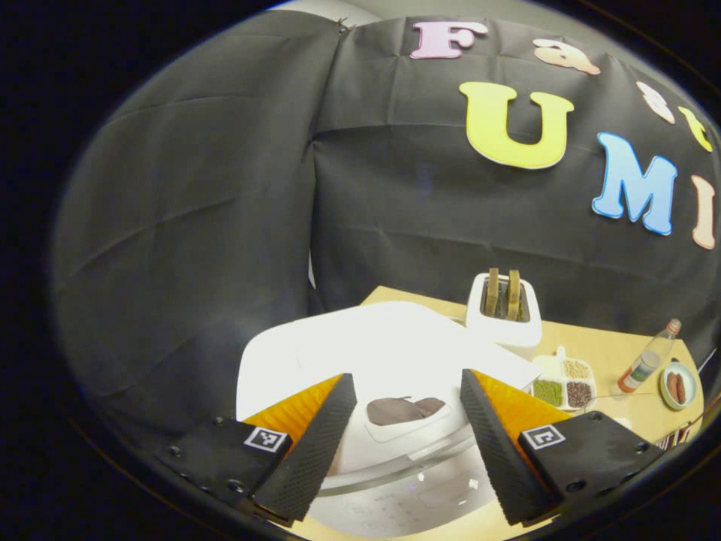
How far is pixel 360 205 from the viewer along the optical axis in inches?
30.82

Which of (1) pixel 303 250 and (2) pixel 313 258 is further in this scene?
(2) pixel 313 258

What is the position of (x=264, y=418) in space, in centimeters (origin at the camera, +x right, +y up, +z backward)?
(-4.9, -7.7, -8.5)

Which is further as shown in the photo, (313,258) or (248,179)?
(313,258)

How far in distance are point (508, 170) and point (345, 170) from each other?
0.518m

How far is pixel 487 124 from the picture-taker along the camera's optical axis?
0.490 metres

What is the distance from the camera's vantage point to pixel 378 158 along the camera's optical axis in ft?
2.258

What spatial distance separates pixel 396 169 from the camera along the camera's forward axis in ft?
2.222

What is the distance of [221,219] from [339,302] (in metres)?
0.605

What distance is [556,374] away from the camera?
1.140 ft

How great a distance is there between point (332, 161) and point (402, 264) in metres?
0.482

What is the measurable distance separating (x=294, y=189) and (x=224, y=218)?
10.29 inches

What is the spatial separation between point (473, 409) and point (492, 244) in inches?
25.67

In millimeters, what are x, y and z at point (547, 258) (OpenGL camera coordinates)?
(557, 43, -557)

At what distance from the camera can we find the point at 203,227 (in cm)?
57.2

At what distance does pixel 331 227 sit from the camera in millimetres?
872

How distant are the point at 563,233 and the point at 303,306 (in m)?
0.947

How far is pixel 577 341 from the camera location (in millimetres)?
428

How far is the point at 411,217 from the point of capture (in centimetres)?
71.9

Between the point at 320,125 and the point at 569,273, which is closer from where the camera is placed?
the point at 569,273

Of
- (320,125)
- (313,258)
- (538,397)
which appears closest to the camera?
(538,397)

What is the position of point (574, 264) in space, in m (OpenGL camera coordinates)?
(0.643, 0.026, -0.514)

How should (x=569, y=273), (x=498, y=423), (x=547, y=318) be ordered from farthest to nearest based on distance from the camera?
(x=547, y=318), (x=569, y=273), (x=498, y=423)
